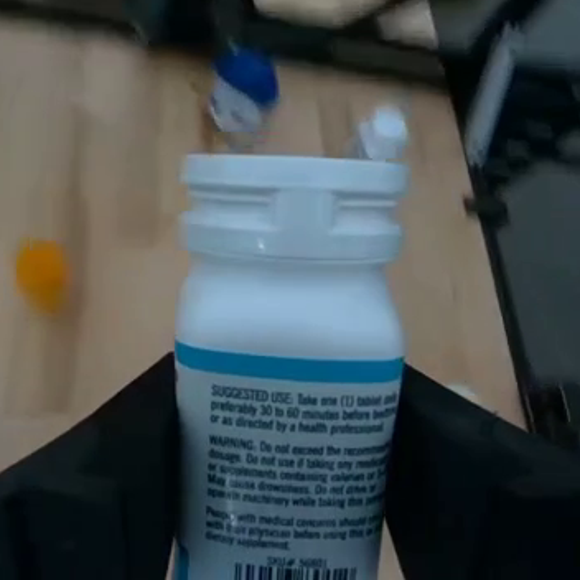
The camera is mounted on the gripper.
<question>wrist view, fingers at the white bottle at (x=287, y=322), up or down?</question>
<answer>up</answer>
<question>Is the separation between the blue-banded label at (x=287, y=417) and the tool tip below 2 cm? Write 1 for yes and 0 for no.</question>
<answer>0</answer>
